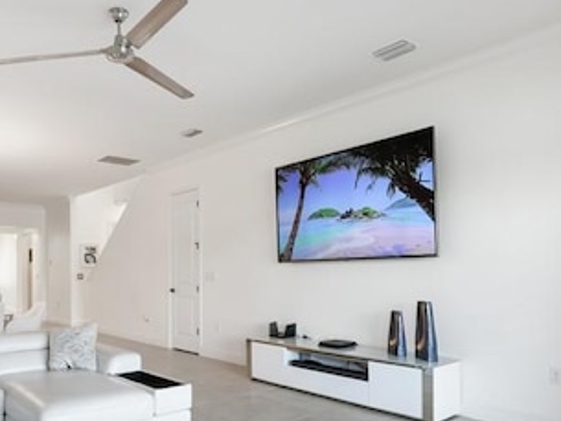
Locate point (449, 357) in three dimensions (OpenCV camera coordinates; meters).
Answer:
(1.36, 1.22, 4.12)

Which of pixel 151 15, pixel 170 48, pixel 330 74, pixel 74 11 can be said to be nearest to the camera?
pixel 151 15

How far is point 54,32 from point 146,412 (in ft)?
8.68

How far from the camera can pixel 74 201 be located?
9.73 meters

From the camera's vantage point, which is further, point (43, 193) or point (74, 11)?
point (43, 193)

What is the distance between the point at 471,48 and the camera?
4.03 m

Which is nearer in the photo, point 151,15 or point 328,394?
point 151,15

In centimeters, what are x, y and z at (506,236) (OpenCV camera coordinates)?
(168, 22, 396)

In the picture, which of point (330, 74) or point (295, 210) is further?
point (295, 210)

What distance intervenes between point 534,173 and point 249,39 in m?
2.28

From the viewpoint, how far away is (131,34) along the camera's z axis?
107 inches

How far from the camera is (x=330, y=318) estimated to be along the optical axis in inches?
199

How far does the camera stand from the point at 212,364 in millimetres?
5897

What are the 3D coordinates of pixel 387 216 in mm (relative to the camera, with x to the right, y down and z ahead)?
(921, 74, 4571)

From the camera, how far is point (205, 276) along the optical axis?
21.6 ft

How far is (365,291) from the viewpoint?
15.7ft

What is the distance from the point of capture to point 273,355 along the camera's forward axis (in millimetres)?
4950

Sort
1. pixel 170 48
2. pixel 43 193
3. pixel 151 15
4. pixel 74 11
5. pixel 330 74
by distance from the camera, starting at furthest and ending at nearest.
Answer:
pixel 43 193
pixel 330 74
pixel 170 48
pixel 74 11
pixel 151 15

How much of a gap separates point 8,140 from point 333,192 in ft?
12.9

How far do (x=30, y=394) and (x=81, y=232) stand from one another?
292 inches

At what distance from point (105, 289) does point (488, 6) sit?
7.57m

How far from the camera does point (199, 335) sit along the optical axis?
665 centimetres

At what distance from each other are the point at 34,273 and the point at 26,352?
854 cm
